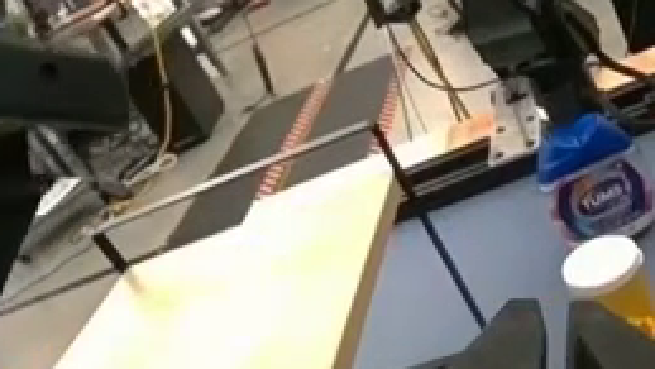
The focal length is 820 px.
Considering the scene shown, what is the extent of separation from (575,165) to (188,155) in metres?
3.572

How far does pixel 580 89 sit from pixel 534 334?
613mm

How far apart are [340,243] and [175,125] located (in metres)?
3.806

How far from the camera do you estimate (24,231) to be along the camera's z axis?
1.029 ft

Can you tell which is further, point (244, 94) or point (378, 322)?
point (244, 94)

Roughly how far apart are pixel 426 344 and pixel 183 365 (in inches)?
8.43

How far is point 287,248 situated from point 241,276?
0.029 meters

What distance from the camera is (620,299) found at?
1.410 feet

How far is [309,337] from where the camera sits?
1.213ft

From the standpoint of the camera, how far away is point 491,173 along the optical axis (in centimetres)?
71.8

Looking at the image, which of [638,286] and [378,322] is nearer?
[638,286]

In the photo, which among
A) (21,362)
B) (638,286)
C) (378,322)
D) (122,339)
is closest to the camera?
(638,286)

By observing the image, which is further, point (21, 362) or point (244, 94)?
point (244, 94)

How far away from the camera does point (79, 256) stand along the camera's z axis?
12.676ft

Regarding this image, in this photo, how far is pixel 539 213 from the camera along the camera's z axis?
0.640 metres

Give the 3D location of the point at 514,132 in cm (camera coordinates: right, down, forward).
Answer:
(17.6, -4.9, 75.2)

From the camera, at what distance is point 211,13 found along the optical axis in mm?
4583

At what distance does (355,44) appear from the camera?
4170 millimetres

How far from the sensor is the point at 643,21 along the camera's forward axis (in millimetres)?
1066

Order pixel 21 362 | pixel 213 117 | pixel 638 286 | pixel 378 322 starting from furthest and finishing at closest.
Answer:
1. pixel 213 117
2. pixel 21 362
3. pixel 378 322
4. pixel 638 286

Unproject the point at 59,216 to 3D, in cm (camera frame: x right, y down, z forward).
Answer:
(-118.0, 14.4, 397.5)

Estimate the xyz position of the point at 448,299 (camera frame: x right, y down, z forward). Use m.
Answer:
(0.091, 0.086, 0.604)

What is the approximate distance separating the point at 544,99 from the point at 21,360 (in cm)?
285.7
